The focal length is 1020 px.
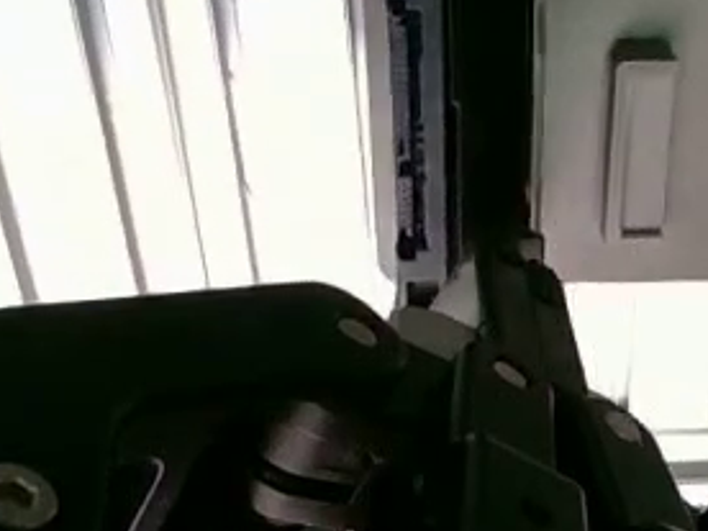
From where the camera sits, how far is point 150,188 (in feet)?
1.098

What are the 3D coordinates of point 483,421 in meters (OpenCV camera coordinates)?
(0.014, 0.017, 0.108)

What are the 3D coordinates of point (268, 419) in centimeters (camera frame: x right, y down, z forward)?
(-0.9, 1.6, 10.6)

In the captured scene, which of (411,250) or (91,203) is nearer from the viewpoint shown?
(411,250)

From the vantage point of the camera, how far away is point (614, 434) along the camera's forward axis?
0.398 ft

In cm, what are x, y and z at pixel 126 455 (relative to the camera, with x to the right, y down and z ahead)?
(-2.1, 1.7, 9.3)

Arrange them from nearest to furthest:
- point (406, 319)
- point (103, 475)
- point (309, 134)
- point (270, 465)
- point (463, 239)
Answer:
point (103, 475) → point (270, 465) → point (406, 319) → point (463, 239) → point (309, 134)

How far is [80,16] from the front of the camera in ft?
1.027

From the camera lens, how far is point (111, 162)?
332 mm

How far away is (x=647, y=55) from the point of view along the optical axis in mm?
288

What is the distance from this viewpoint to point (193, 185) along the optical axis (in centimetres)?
33.3

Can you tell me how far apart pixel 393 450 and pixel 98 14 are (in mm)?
236

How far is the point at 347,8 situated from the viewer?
1.000ft

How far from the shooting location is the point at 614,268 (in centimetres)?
32.4

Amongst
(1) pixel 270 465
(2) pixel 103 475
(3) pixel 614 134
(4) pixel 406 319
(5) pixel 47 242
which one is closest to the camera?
(2) pixel 103 475

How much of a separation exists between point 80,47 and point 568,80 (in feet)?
0.474

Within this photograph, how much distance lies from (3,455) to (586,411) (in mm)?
72

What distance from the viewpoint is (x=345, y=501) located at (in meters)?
0.110

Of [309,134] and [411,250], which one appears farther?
[309,134]

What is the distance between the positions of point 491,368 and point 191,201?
0.227 metres

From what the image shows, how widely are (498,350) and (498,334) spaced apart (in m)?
0.013

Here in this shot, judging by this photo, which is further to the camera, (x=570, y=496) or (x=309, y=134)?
(x=309, y=134)

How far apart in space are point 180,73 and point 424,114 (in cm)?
17.6
